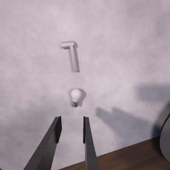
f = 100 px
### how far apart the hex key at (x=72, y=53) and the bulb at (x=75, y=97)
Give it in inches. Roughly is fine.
3

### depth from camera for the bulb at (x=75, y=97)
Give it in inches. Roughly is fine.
6

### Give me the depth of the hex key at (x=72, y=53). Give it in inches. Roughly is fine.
6

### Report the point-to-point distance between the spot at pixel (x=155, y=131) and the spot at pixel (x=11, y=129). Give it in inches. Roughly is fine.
12

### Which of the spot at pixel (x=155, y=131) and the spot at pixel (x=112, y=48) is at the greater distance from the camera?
spot at pixel (x=155, y=131)

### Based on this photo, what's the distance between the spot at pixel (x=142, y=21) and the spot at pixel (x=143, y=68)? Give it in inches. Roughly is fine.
3

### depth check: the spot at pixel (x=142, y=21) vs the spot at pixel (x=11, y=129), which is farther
spot at pixel (x=11, y=129)

